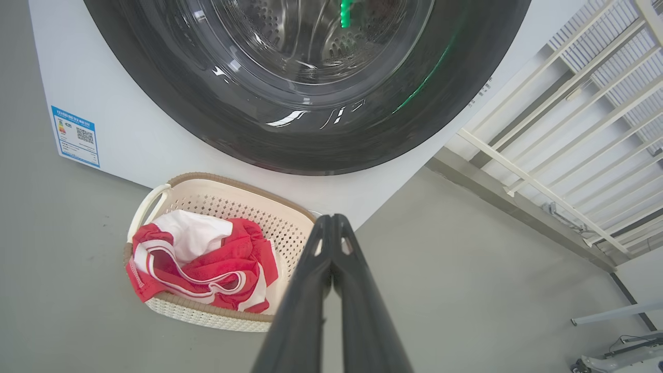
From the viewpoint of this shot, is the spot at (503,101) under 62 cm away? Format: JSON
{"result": false}
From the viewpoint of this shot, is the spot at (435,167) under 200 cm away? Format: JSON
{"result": true}
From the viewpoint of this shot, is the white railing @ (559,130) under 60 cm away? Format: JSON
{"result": false}
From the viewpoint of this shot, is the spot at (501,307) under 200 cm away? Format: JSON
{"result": true}
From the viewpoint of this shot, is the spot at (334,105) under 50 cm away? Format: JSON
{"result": true}
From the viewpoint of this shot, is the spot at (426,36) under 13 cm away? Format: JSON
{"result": false}
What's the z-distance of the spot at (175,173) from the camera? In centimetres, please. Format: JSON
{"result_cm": 49.2}
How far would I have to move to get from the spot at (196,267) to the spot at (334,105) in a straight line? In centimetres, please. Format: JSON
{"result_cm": 34.4}
